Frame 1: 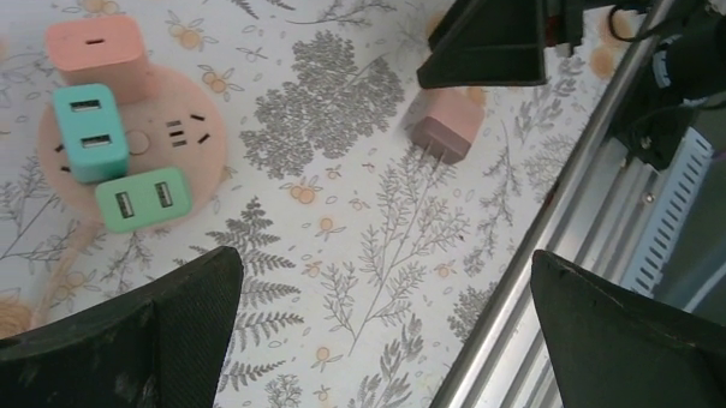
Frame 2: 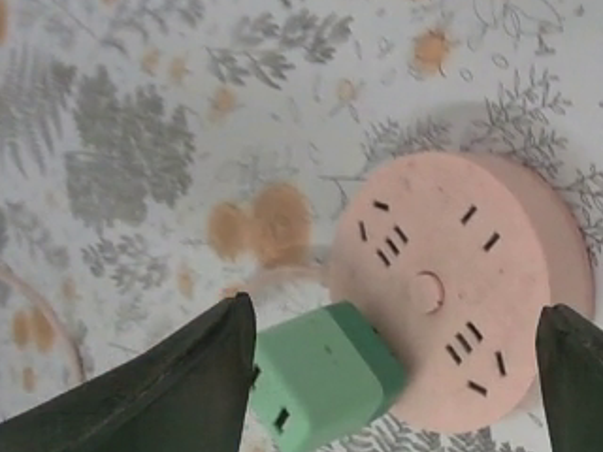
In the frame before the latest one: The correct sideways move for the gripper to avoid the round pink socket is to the right.
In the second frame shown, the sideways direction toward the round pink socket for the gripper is right.
